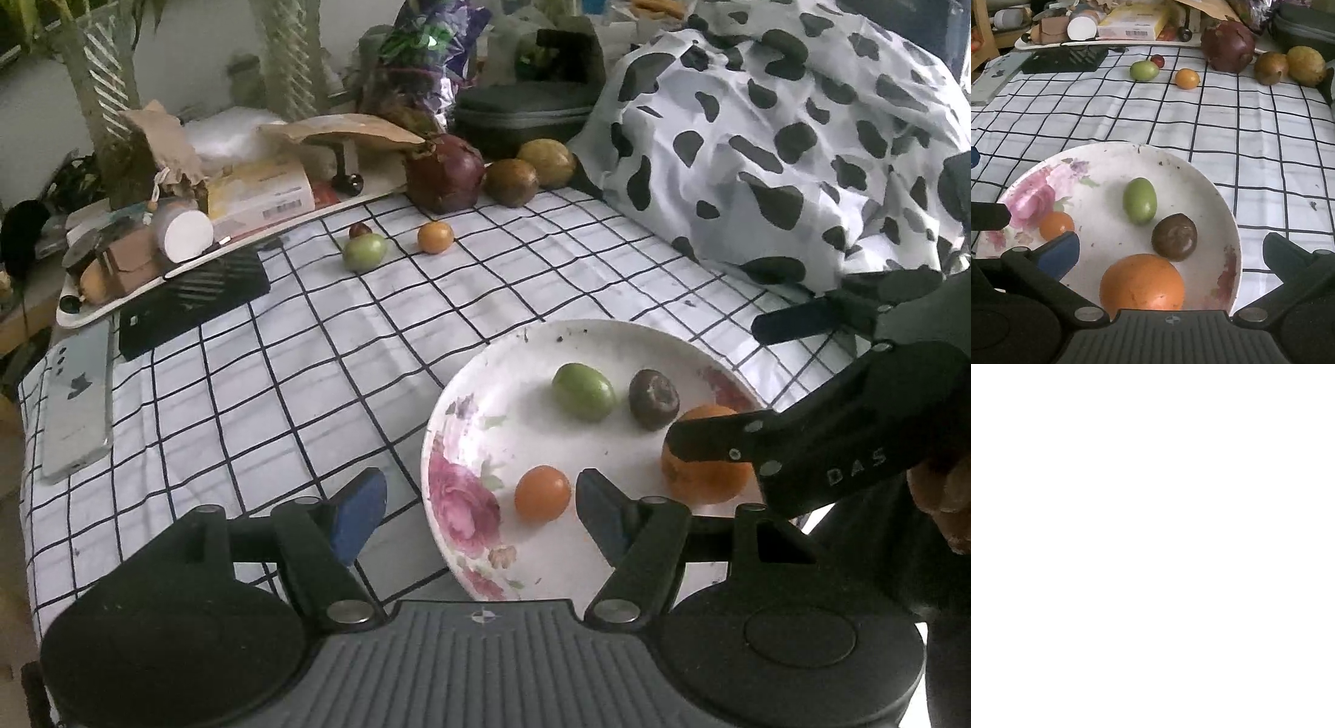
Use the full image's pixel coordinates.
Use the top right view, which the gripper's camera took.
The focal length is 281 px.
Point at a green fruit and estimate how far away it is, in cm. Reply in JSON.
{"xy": [1139, 200], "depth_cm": 21.2}
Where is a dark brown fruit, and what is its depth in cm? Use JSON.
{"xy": [1174, 237], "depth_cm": 19.3}
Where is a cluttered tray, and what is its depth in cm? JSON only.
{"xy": [1100, 43], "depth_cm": 42.7}
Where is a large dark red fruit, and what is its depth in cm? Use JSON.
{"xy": [1228, 46], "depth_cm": 34.1}
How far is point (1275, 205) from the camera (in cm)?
23.4
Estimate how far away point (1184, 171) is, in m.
0.229
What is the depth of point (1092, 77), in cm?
38.3
